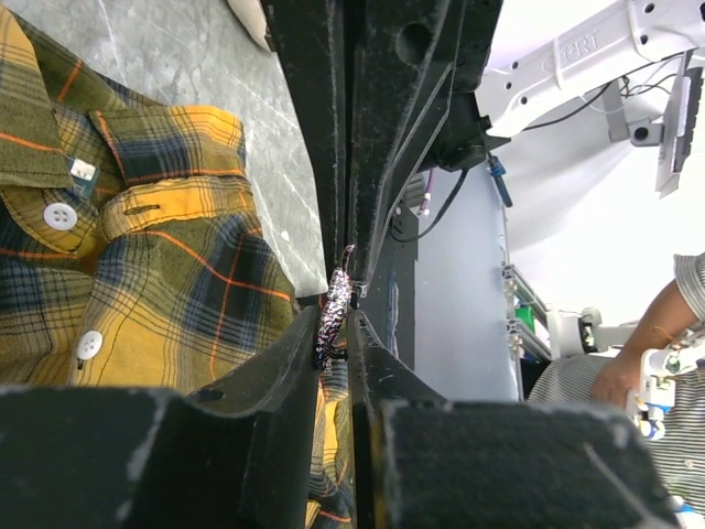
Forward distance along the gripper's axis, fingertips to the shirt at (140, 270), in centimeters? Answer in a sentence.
Measured along the approach axis, the fingertips are short of the shirt at (140, 270) by 5 centimeters.
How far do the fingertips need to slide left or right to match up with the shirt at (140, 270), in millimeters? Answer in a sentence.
The left-right offset of the shirt at (140, 270) with respect to the end effector is 97 millimeters left.
